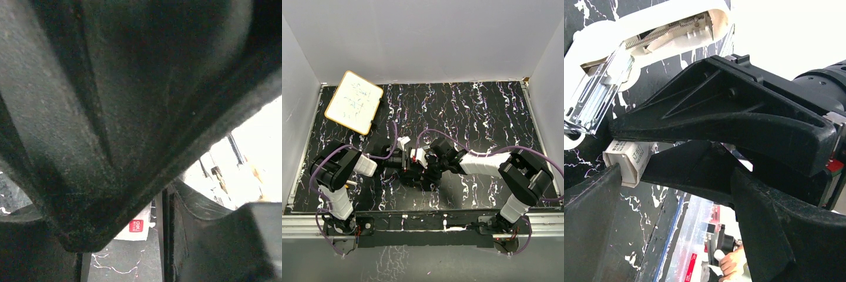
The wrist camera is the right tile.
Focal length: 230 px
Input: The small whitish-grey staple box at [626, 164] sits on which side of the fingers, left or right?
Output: left
